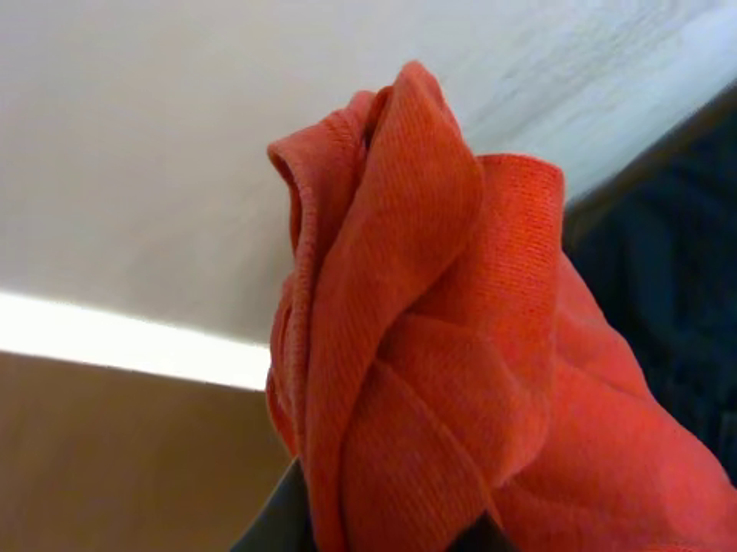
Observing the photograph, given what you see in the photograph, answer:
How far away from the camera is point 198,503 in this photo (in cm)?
32.9

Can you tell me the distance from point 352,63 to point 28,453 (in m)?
0.27

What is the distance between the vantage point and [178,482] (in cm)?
32.7

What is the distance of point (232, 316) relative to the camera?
1.192 feet

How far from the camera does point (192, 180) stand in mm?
242

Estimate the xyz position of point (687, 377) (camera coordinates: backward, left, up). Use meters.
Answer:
(-0.195, -0.127, -0.041)

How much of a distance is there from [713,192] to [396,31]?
15.5cm

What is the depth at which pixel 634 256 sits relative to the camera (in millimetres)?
227

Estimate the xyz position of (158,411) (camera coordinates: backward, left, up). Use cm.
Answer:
(-34.1, 14.3, -9.3)

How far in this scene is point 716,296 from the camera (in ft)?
0.66

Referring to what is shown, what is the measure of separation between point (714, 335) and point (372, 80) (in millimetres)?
175

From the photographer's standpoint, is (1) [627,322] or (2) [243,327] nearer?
(1) [627,322]

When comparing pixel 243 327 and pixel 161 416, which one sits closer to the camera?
pixel 161 416

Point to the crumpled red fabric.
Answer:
(441, 353)

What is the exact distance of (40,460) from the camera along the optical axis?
0.28 meters

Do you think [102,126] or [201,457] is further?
[201,457]

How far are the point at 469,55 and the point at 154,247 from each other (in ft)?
0.64

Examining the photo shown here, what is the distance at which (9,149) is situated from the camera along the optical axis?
0.21m
